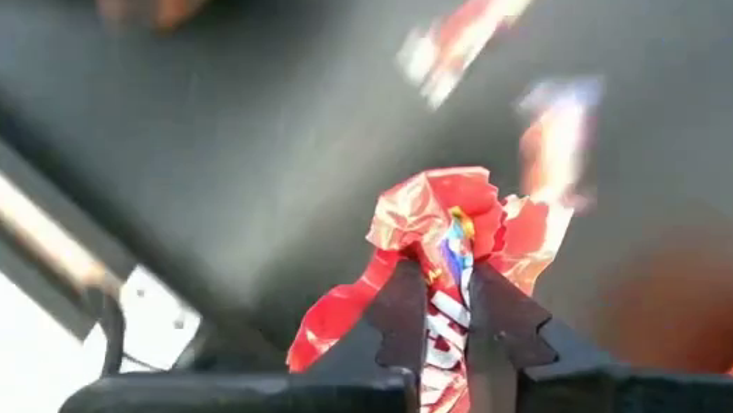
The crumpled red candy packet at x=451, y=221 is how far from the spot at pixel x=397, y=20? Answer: Approx. 18.3 cm.
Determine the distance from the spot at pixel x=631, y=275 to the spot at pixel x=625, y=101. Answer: Approx. 9.6 cm.
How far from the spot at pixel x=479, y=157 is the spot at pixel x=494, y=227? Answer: Approx. 15.4 cm.
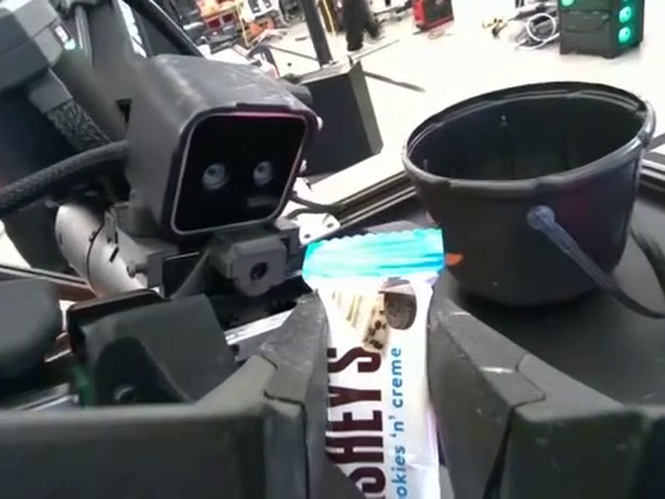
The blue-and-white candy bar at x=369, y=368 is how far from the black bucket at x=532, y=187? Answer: Approx. 22.5 cm.
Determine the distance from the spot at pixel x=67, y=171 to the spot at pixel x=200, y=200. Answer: Approx. 5.2 cm.
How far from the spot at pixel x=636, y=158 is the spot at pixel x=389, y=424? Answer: Approx. 28.1 cm.
